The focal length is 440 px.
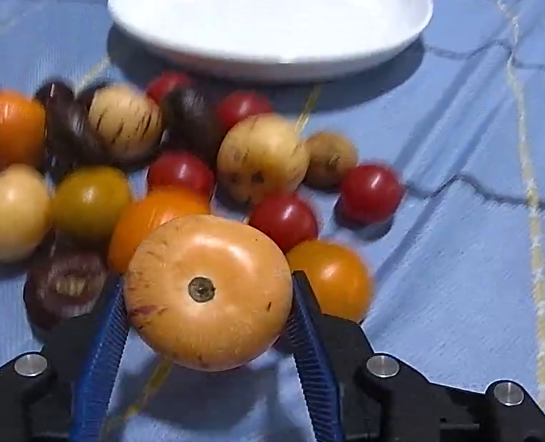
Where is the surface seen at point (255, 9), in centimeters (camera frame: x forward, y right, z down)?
(33.2, -1.0, -17.4)

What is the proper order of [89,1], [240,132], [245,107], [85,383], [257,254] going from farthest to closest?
[89,1] > [245,107] > [240,132] > [257,254] > [85,383]

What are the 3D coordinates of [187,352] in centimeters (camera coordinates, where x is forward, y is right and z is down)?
(10.3, -2.0, 3.3)

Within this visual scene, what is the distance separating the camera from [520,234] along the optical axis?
0.656ft

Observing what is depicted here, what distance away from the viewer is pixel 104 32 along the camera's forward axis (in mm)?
323

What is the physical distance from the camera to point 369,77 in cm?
28.3

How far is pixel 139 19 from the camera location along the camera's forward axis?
0.302 metres

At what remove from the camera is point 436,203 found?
206 millimetres

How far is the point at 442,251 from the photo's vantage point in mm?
192

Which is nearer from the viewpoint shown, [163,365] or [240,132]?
[163,365]

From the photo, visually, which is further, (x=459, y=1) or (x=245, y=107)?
(x=459, y=1)

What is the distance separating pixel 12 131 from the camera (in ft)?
0.620

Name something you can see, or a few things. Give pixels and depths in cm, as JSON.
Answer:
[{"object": "pale orange fruit", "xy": [209, 303], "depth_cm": 10.3}]

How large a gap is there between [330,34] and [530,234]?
7.99 inches

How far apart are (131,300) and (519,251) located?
181mm

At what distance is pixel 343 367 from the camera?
0.081 meters

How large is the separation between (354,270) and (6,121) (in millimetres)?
179

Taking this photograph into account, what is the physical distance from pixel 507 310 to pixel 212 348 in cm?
13.9
